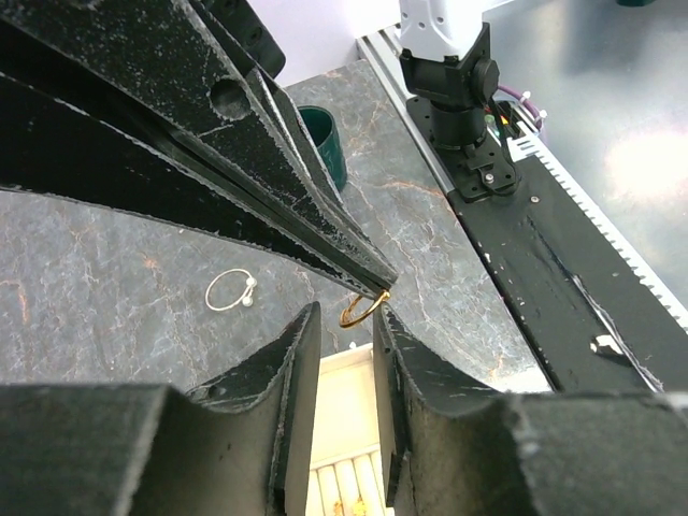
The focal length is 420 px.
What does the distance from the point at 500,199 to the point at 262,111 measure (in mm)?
413

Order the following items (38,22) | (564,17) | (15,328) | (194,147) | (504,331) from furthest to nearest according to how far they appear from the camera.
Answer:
1. (564,17)
2. (15,328)
3. (504,331)
4. (194,147)
5. (38,22)

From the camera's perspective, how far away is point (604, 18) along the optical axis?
594 millimetres

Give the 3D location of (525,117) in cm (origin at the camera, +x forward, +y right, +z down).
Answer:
(52.0, 21.7, -17.6)

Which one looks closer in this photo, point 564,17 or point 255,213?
point 255,213

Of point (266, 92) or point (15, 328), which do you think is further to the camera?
point (15, 328)

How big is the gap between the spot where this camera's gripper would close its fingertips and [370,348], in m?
0.24

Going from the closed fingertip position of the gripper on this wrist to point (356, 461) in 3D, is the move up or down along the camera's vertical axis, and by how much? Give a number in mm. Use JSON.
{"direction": "down", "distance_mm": 145}

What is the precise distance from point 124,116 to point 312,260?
0.06 m

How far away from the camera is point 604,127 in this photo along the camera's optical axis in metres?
0.49

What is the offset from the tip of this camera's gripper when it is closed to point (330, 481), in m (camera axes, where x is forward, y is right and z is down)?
(0.185, -0.014, 0.158)

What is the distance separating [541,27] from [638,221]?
36.7 cm

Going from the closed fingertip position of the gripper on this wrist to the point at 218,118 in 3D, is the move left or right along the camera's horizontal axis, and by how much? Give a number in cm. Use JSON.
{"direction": "left", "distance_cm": 2.7}

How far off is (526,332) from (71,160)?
0.38 m

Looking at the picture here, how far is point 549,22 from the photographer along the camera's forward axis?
24.34 inches

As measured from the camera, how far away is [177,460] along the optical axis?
39 mm

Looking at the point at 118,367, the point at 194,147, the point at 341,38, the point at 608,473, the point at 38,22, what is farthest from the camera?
the point at 341,38

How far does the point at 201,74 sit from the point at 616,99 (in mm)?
574

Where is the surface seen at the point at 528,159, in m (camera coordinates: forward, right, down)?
(0.485, 0.206, -0.115)

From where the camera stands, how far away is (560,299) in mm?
388

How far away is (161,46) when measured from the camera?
7.6cm

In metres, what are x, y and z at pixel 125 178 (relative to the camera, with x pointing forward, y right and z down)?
(0.088, -0.047, -0.017)

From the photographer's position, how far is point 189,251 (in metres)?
0.53

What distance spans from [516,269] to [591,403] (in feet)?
1.34

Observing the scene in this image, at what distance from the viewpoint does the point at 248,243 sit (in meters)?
0.11

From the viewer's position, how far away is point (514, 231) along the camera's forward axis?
0.44m

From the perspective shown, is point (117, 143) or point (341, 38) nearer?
point (117, 143)
